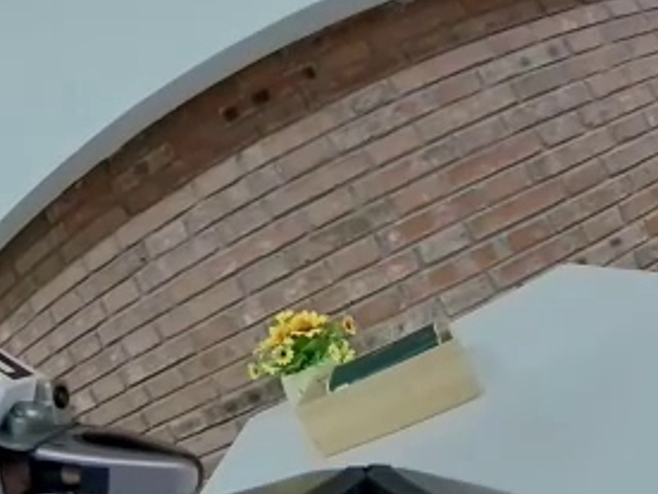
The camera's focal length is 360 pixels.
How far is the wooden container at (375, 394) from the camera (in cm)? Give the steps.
Actual size ≈ 22.2 cm
Edge pixels: (303, 424), (467, 356)
Size in the image = sqrt((467 - 303)^2 + (424 - 356)^2) = 178 px
Distance = focal length * actual size / size in the image = 360 * 22.2 / 178 = 44.9 cm
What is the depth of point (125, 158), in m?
0.722
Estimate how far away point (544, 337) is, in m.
0.487
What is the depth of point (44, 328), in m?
0.787
